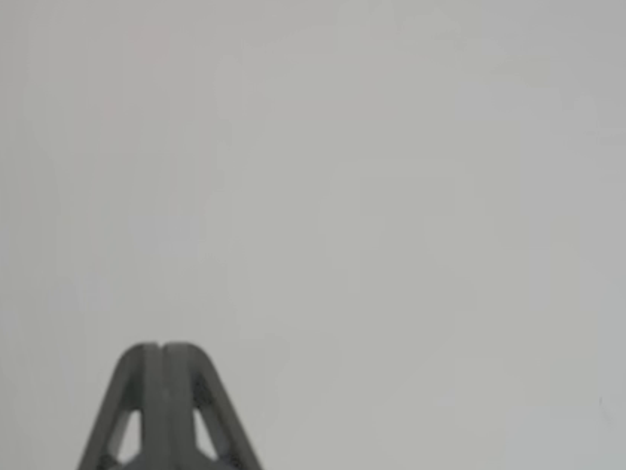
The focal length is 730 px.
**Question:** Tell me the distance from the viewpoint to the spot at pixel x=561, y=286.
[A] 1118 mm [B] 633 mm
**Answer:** B

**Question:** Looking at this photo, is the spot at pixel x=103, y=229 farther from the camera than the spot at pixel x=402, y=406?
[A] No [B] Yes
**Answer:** A

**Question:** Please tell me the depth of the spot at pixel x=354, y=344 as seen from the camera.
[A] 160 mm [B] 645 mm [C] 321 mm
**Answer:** B

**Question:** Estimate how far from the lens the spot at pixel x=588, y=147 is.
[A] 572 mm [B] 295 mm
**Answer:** A

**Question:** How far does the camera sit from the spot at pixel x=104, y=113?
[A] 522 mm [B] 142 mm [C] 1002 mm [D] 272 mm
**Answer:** A

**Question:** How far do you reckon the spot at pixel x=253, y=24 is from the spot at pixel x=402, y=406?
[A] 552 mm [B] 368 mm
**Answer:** B

